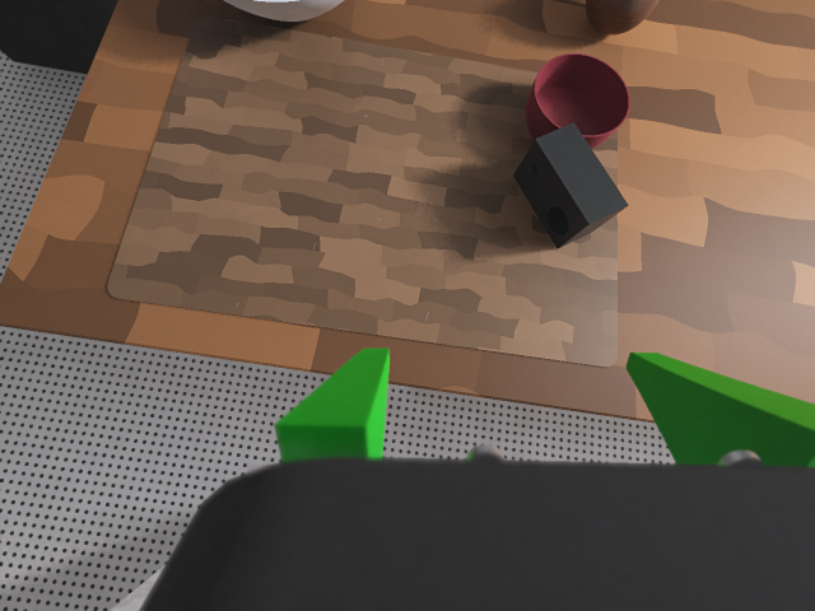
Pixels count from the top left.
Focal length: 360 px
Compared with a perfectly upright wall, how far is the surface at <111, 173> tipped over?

approx. 90°

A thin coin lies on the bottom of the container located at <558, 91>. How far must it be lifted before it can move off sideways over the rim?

approx. 0.030 meters

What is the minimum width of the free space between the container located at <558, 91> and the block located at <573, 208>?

approx. 0.004 meters

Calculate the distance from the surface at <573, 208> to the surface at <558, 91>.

approx. 0.149 meters

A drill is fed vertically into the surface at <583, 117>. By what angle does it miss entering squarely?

approx. 0°

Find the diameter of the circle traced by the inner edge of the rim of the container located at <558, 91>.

approx. 0.080 meters

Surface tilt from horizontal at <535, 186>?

approx. 90°

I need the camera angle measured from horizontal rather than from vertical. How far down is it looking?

approx. 77°

